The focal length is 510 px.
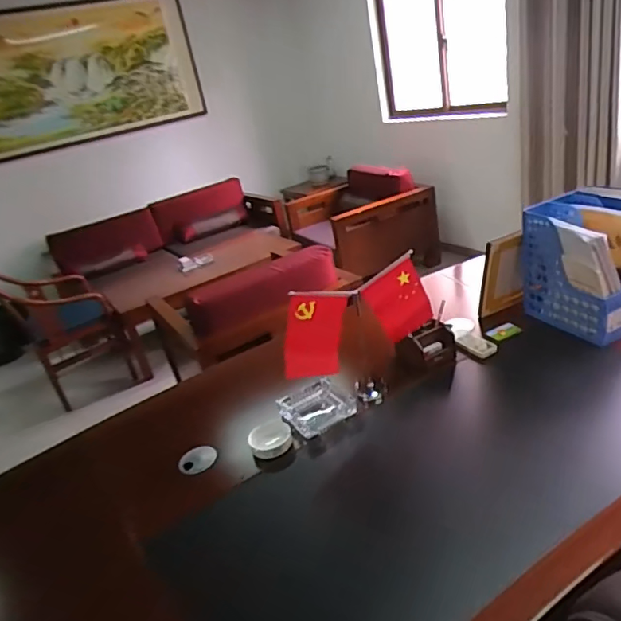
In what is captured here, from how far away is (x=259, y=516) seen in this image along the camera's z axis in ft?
3.418

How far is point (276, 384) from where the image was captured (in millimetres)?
1811

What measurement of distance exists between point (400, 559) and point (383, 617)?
5.24 inches

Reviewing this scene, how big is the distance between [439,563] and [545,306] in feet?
2.449

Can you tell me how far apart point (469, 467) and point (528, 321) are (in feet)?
1.455

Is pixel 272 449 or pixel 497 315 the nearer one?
pixel 272 449

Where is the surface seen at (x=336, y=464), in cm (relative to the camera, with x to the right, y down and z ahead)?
(5.7, 33.9, 112.2)

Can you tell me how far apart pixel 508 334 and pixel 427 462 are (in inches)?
17.30

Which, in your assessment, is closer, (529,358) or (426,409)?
(426,409)

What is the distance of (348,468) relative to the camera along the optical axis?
1.141 metres

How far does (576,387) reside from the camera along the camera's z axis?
52.06 inches

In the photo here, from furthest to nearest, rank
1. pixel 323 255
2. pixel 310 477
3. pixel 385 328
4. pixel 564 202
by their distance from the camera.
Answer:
pixel 323 255 > pixel 564 202 > pixel 385 328 > pixel 310 477

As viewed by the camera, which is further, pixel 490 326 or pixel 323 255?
pixel 323 255

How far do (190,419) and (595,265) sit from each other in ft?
3.965

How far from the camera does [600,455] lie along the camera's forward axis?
1301 millimetres

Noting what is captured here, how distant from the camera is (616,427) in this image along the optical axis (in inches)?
51.16

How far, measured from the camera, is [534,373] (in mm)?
1372

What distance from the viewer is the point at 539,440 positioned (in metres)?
1.323

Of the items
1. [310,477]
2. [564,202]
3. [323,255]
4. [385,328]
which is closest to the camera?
[310,477]

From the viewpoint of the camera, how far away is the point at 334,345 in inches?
48.04

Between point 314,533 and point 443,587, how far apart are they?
389 millimetres

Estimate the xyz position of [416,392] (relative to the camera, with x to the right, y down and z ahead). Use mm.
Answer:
(269, 209, 1293)

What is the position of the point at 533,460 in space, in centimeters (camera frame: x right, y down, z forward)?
(57.7, 38.7, 131.7)
